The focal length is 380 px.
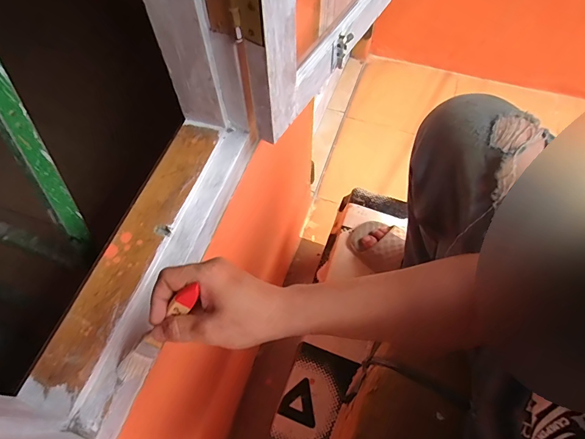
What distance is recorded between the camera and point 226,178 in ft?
1.661

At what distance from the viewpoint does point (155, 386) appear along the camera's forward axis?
68.1 cm

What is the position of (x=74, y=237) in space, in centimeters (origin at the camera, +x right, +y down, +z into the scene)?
(-35.7, 2.9, 61.5)

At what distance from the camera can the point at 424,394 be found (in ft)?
1.555

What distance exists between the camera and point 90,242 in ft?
2.148

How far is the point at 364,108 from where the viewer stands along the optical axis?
5.353ft

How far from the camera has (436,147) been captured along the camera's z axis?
40.0cm

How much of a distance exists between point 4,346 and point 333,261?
0.908 metres

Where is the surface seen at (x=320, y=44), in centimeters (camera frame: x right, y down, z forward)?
(3.8, -23.9, 52.1)

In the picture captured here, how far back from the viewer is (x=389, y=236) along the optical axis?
767 millimetres

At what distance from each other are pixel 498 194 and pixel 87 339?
444 mm

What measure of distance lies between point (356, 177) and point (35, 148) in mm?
1096

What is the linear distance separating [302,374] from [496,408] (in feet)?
1.224

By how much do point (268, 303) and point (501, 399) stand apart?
0.261 m

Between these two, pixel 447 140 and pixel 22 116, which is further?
pixel 22 116

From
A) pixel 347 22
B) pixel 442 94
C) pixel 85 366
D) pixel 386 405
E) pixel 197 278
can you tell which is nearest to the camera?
pixel 197 278

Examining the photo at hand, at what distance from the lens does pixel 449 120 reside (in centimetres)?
40.5

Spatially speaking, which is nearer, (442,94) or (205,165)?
(205,165)

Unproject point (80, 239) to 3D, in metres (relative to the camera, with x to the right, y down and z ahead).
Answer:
(-0.353, 0.034, 0.625)

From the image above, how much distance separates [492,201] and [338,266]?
0.434 m

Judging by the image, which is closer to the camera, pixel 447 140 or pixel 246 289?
pixel 246 289

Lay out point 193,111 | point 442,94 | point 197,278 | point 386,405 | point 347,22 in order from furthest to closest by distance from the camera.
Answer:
point 442,94 → point 347,22 → point 193,111 → point 386,405 → point 197,278

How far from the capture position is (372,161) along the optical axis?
143.4 cm
